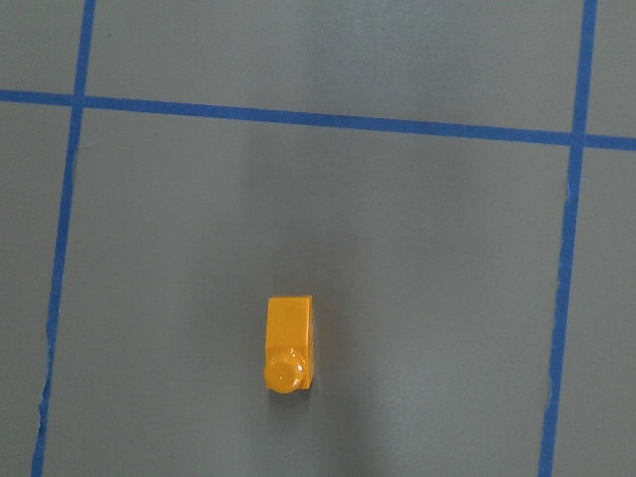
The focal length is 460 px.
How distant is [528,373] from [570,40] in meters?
0.26

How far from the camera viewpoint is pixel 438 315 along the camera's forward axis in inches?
14.00

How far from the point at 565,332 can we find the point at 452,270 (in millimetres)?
96

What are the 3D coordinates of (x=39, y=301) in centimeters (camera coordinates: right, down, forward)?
(-23.3, 5.4, 38.2)

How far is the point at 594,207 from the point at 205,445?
356 mm

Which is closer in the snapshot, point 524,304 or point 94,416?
point 524,304

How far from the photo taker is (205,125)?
14.74 inches

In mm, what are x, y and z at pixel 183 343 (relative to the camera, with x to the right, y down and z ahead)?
(-110, 86, 371)

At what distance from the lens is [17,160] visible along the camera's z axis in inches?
15.23

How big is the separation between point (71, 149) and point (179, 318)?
0.17m

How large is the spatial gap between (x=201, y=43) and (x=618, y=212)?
35.3 cm

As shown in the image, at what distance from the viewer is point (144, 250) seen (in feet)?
1.23

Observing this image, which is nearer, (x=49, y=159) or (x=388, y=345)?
(x=388, y=345)

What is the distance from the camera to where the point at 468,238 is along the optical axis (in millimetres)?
355

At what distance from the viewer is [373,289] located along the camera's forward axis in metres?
0.36

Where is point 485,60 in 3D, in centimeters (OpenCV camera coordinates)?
(12.9, -13.8, 35.7)

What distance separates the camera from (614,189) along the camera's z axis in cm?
34.7

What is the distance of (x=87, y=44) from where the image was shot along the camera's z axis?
38.4 centimetres

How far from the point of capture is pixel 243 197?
37.0 centimetres

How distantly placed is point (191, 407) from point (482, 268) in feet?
0.84
